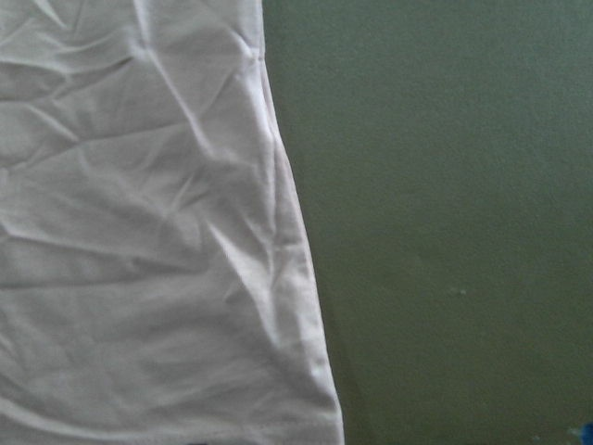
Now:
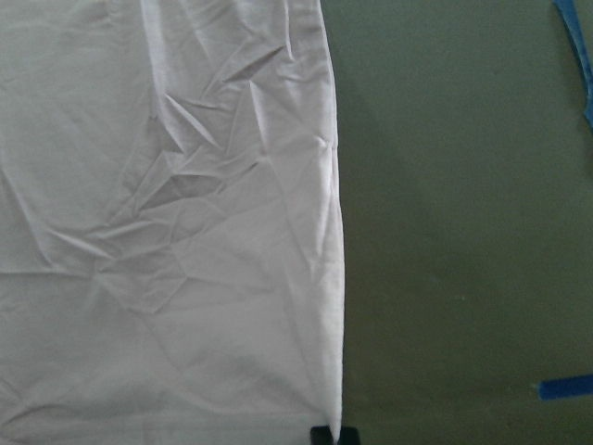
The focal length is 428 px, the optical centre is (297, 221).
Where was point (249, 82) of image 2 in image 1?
out of view
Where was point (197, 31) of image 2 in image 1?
out of view
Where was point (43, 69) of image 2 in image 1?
out of view
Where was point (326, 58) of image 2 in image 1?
out of view
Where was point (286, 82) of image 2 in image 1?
out of view
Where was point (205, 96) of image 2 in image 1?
out of view
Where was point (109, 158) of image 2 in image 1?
out of view
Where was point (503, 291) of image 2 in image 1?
[525, 273]
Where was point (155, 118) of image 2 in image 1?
out of view
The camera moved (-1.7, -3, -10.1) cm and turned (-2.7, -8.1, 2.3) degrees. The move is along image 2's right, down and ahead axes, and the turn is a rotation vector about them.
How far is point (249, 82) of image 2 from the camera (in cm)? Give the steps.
Same point in image 1: out of view, so can't triangulate
Depth ≈ 26.1 cm
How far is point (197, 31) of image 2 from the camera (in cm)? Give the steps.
Same point in image 1: out of view, so can't triangulate
Depth ≈ 26.9 cm
